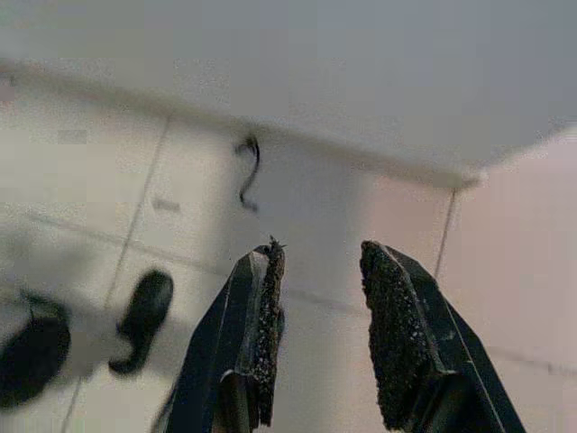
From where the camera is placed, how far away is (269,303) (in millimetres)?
84

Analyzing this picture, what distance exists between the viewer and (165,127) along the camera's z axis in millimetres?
736

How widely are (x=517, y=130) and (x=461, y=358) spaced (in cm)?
45.3

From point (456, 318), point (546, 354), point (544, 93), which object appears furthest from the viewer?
point (546, 354)

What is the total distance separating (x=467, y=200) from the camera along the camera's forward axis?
0.684 metres

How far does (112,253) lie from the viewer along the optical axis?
69.2 cm

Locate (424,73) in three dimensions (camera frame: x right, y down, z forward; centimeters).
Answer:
(14.0, -14.5, 37.9)

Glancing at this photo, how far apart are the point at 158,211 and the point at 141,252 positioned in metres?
0.083

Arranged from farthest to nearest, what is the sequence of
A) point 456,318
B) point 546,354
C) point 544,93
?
point 546,354 > point 544,93 > point 456,318

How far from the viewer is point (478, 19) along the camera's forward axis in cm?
29.4

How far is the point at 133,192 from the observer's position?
71.5 cm

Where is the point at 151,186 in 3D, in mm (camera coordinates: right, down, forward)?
(-274, -52, 715)

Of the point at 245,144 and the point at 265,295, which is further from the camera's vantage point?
the point at 245,144

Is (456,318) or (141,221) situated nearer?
(456,318)

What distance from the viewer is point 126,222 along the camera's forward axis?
70.3 cm

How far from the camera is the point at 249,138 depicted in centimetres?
71.3

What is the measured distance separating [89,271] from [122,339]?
0.144 meters

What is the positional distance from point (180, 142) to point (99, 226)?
0.228m

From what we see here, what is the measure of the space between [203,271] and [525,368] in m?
0.590

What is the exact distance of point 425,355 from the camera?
0.069 meters

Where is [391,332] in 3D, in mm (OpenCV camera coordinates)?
(24, 28, 85)

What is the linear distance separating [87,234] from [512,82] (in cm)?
72.2

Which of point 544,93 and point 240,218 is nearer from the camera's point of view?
point 544,93
